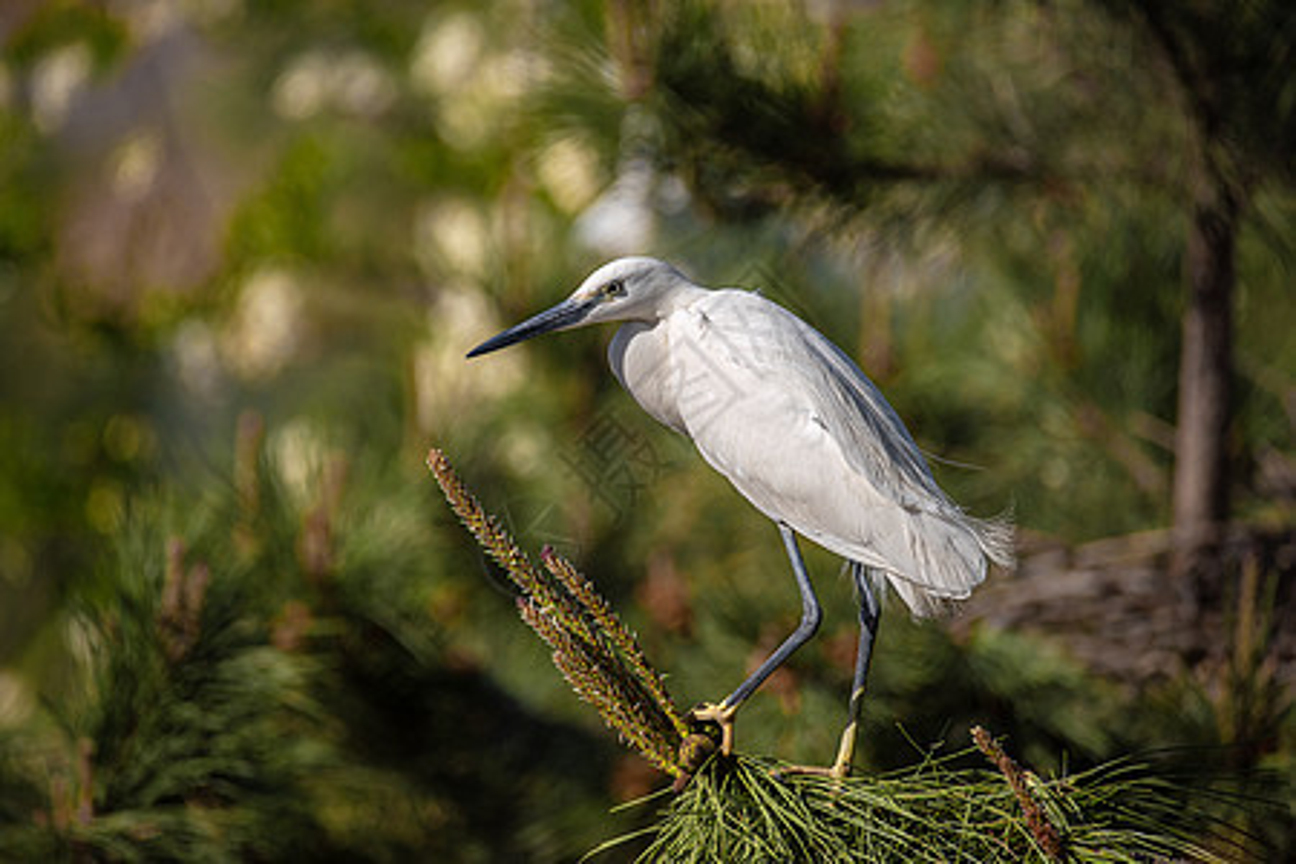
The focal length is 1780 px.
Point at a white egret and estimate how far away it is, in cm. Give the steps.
Position in the image: (787, 447)
Opposite edges: (609, 269), (943, 609)
Size in the image = sqrt((943 - 609)^2 + (609 - 269)^2) = 477 px
Physical size: about 32.1 cm
Distance = focal length * physical size / size in the image = 1780 * 32.1 / 477 = 119.8 cm
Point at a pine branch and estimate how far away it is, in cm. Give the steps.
Position in the image: (583, 637)
Opposite edges: (430, 453), (689, 770)
Size in the image = sqrt((689 - 430)^2 + (770 - 453)^2) = 409 px
Physical size: about 26.8 cm
Distance = focal length * physical size / size in the image = 1780 * 26.8 / 409 = 116.6 cm
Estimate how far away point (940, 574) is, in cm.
115.7
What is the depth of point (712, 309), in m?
1.198
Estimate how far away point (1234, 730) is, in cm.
177.3
